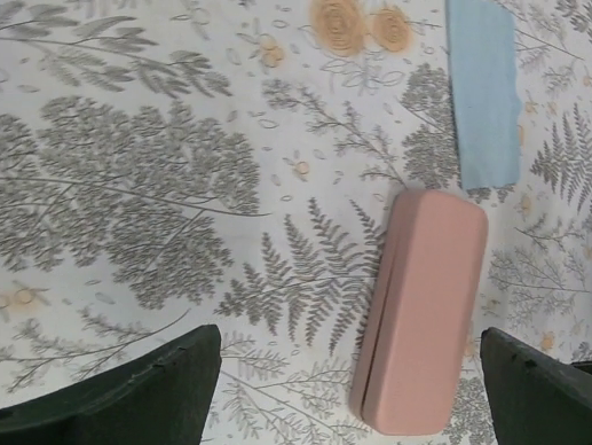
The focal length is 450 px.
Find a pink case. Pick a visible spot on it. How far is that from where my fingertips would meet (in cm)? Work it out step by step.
Where the fingertips would meet: at (347, 335), depth ≈ 14.9 cm
Pink case: at (409, 367), depth ≈ 29.0 cm
Forward = object depth - fingertip depth = 29.0 - 14.9 = 14.1 cm
Right of the fingertips ≈ 3.8 cm
Down from the fingertips ≈ 3.9 cm
Total distance = √(forward² + right² + down²) = √(14.1² + 3.8² + 3.9²) = 15.1 cm
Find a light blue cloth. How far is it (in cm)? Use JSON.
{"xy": [487, 106], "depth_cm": 34.7}
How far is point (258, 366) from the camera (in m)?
0.269
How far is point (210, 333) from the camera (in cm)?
14.3
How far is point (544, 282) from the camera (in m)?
0.408
